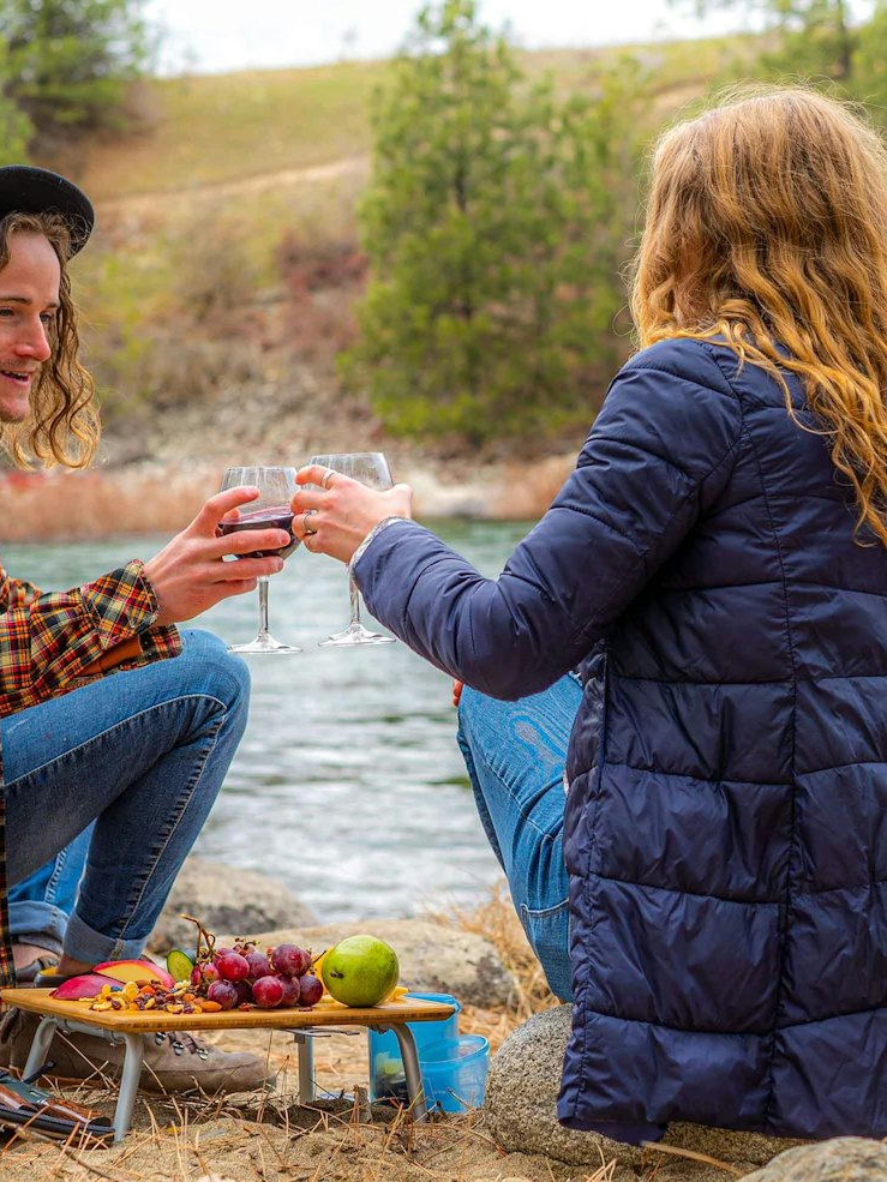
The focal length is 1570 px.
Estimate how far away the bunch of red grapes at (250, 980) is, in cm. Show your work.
Endpoints: (191, 983), (321, 981)
Actual size ≈ 19.9 cm
Size in pixels = sqrt((321 - 191)^2 + (983 - 981)^2) = 130 px
Depth = focal length * actual size / size in pixels = 1570 * 19.9 / 130 = 240.3 cm
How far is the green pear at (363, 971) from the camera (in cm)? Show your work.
Endpoints: (318, 972), (399, 972)
Actual size ≈ 12.3 cm
Size in pixels = 399 - 318 = 81 px
Depth = focal length * actual size / size in pixels = 1570 * 12.3 / 81 = 238.4 cm
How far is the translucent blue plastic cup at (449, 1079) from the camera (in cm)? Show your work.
Endpoints: (459, 1034), (459, 1114)
Actual size ≈ 13.4 cm
Size in pixels = 1114 - 1034 = 80 px
Depth = focal length * actual size / size in pixels = 1570 * 13.4 / 80 = 263.0 cm
